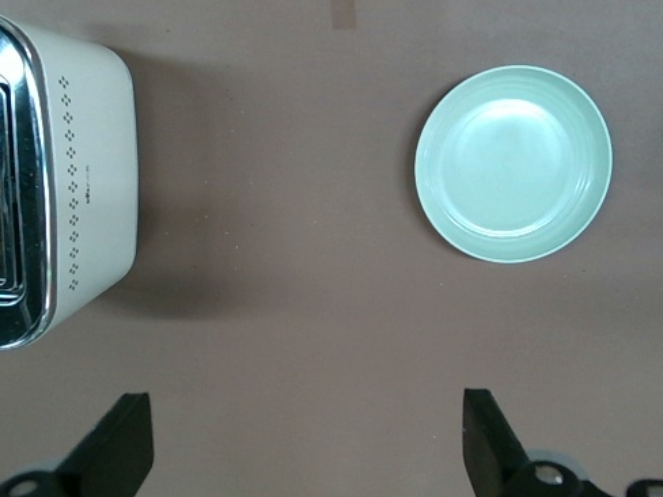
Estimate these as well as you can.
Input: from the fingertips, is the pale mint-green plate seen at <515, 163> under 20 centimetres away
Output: Nope
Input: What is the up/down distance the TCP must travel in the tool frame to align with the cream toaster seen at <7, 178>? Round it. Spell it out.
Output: Up by six centimetres
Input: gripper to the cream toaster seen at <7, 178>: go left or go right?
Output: Left
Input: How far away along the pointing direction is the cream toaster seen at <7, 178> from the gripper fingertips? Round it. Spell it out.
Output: Twenty-one centimetres
